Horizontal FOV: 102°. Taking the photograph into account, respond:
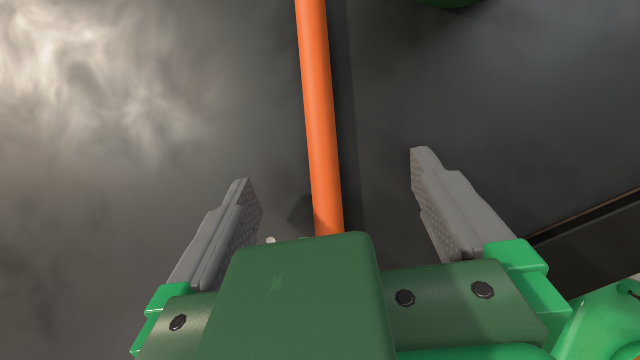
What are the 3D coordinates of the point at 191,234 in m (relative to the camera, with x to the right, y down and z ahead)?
(-0.098, 0.042, 0.198)

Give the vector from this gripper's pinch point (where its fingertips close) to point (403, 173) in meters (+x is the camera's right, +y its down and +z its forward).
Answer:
(0.051, -0.006, 0.019)

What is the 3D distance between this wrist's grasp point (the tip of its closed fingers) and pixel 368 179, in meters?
0.04

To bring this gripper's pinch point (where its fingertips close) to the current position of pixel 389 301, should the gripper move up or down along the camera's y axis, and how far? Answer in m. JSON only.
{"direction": "down", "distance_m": 0.028}

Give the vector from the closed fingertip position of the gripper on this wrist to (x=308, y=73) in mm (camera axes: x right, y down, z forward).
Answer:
(-14, -68, 5)

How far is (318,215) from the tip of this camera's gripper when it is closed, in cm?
2.5

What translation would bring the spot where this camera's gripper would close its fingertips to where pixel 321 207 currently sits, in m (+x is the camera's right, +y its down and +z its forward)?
(-0.005, 0.016, 0.007)

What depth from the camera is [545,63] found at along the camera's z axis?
0.16 meters

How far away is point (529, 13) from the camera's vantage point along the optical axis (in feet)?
0.54

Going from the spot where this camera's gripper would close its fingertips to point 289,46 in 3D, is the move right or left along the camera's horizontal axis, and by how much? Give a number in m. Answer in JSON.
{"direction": "left", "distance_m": 0.028}

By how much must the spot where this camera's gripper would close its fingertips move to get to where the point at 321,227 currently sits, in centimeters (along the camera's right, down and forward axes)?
(-0.5, 2.9, 0.8)

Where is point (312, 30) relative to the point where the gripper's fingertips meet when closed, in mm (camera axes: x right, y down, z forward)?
(-11, -94, 3)

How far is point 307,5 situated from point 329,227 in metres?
0.14

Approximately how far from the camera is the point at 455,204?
100mm

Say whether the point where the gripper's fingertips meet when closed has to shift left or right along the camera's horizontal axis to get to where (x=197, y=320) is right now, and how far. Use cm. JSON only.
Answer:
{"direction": "left", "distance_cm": 4.0}

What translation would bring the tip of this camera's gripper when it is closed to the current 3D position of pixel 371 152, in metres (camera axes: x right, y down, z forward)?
(0.029, -0.021, 0.021)

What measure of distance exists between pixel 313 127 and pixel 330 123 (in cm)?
1.1

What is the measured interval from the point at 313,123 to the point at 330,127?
0.01 metres

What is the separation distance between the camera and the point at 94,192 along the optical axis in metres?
0.21

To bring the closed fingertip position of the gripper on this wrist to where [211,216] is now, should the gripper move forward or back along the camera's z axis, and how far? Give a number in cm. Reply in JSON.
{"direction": "back", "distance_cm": 3.0}
